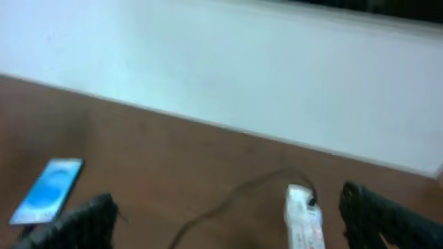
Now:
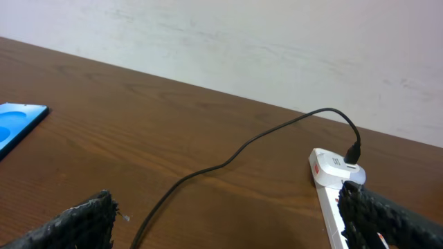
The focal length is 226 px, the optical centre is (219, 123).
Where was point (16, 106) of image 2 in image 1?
[59, 165]
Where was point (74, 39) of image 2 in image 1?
[93, 82]
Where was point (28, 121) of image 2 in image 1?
[71, 178]
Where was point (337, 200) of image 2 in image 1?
[299, 239]
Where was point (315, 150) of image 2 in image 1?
[289, 190]
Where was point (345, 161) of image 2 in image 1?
[307, 208]
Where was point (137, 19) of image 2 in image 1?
[145, 68]
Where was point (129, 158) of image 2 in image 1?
[147, 205]
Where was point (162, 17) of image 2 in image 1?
[166, 68]
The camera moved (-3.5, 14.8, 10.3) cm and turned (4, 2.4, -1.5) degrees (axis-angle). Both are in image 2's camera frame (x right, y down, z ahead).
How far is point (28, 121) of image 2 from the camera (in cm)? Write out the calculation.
Match in image 1: (71, 178)
Lens distortion: small
Corrected for the turn = (71, 178) rotated by (-4, -2.4, 1.5) degrees = (52, 193)
Disparity in y = 193 - 121 = 72 px
Pixels from centre = 193 - 123 = 70 px
Depth = (focal length * move down - pixels from centre * move ahead) / disparity = (226 * 14.8 - 70 * 10.3) / 72 = (3344.8 - 721) / 72 = 2623.8 / 72 = 36.4 cm
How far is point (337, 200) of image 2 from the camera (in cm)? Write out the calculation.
Match in image 1: (299, 239)
Lens distortion: small
Corrected for the turn = (299, 239) rotated by (-4, -2.4, 1.5) degrees = (288, 260)
Disparity in y = 260 - 200 = 60 px
Pixels from centre = 260 - 123 = 137 px
Depth = (focal length * move down - pixels from centre * move ahead) / disparity = (226 * 14.8 - 137 * 10.3) / 60 = (3344.8 - 1411.1) / 60 = 1933.7 / 60 = 32.2 cm
